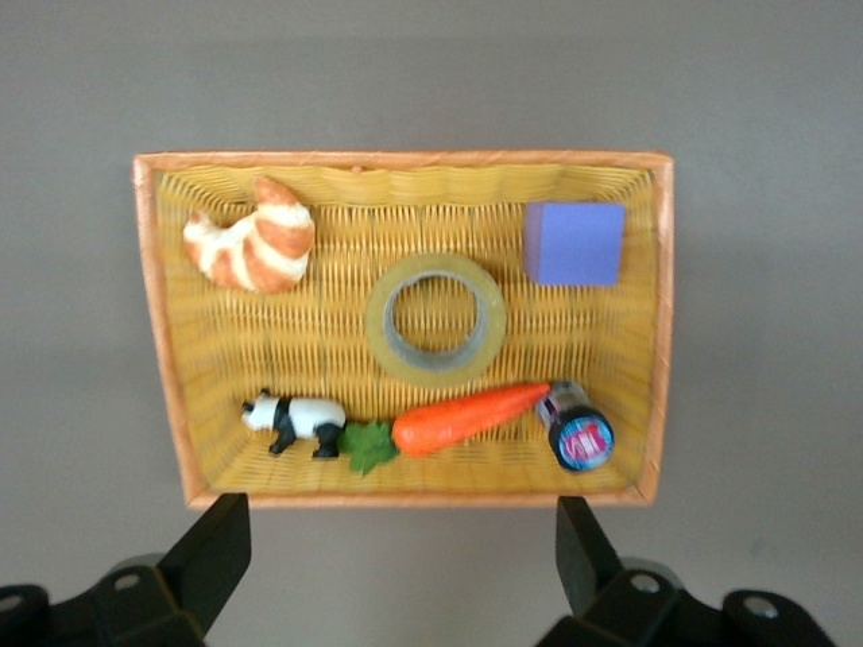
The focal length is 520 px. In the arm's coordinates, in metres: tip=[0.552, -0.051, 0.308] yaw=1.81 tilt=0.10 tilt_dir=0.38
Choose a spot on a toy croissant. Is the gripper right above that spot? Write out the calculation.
Toy croissant: pixel (259, 255)
Going straight down, the gripper lands at: (419, 335)
Gap right in the picture ≈ -0.120 m
Gap up in the picture ≈ 0.076 m
Picture right, in the arm's axes = (cos(yaw), sin(yaw)) = (cos(1.81), sin(1.81)) = (-0.237, 0.972)
Picture up, in the arm's axes = (-sin(yaw), cos(yaw)) = (-0.972, -0.237)
Move = gap right × picture right + gap up × picture up = -0.120 × (-0.237, 0.972) + 0.076 × (-0.972, -0.237) = (-0.045, -0.135) m
Target = tip + move = (0.552, -0.051) + (-0.045, -0.135) = (0.507, -0.186) m
Distance to move = √((-0.045)² + (-0.135)²) = 0.142 m
Lined up (within 0.02 m)? 0.142 ≥ 0.02, so no
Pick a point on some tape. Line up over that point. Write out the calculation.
Tape: pixel (402, 360)
Going straight down, the gripper lands at: (419, 335)
Gap right in the picture ≈ -0.014 m
Gap up in the picture ≈ -0.010 m
Picture right, in the arm's axes = (cos(yaw), sin(yaw)) = (cos(1.81), sin(1.81)) = (-0.237, 0.972)
Picture up, in the arm's axes = (-sin(yaw), cos(yaw)) = (-0.972, -0.237)
Move = gap right × picture right + gap up × picture up = -0.014 × (-0.237, 0.972) + (-0.010) × (-0.972, -0.237) = (0.013, -0.011) m
Target = tip + move = (0.552, -0.051) + (0.013, -0.011) = (0.565, -0.062) m
Distance to move = √(0.013² + (-0.011)²) = 0.017 m
Lined up already (within 0.02 m)? 0.017 < 0.02, so yes
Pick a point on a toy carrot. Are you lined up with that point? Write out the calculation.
Toy carrot: pixel (424, 430)
Going straight down, the gripper lands at: (419, 335)
Gap right in the picture ≈ 0.003 m
Gap up in the picture ≈ -0.078 m
Picture right, in the arm's axes = (cos(yaw), sin(yaw)) = (cos(1.81), sin(1.81)) = (-0.237, 0.972)
Picture up, in the arm's axes = (-sin(yaw), cos(yaw)) = (-0.972, -0.237)
Move = gap right × picture right + gap up × picture up = 0.003 × (-0.237, 0.972) + (-0.078) × (-0.972, -0.237) = (0.075, 0.021) m
Target = tip + move = (0.552, -0.051) + (0.075, 0.021) = (0.627, -0.030) m
Distance to move = √(0.075² + 0.021²) = 0.078 m
Lined up (within 0.02 m)? 0.078 ≥ 0.02, so no
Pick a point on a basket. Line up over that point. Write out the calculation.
Basket: pixel (384, 208)
Going straight down, the gripper lands at: (419, 335)
Gap right in the picture ≈ -0.027 m
Gap up in the picture ≈ 0.112 m
Picture right, in the arm's axes = (cos(yaw), sin(yaw)) = (cos(1.81), sin(1.81)) = (-0.237, 0.972)
Picture up, in the arm's axes = (-sin(yaw), cos(yaw)) = (-0.972, -0.237)
Move = gap right × picture right + gap up × picture up = -0.027 × (-0.237, 0.972) + 0.112 × (-0.972, -0.237) = (-0.102, -0.053) m
Target = tip + move = (0.552, -0.051) + (-0.102, -0.053) = (0.450, -0.104) m
Distance to move = √((-0.102)² + (-0.053)²) = 0.115 m
Lined up already (within 0.02 m)? 0.115 ≥ 0.02, so no
